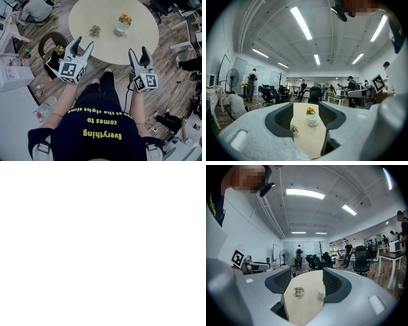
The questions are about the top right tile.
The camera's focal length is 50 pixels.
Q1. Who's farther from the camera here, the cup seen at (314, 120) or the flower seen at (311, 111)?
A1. The flower.

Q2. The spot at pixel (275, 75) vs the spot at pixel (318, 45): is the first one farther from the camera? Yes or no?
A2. Yes.

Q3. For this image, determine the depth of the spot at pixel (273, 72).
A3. Approx. 4.11 metres.

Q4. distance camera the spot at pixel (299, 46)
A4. Approx. 2.79 metres.

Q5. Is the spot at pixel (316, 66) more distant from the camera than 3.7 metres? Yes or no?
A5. Yes.

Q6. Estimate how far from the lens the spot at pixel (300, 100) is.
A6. Approx. 3.24 metres.

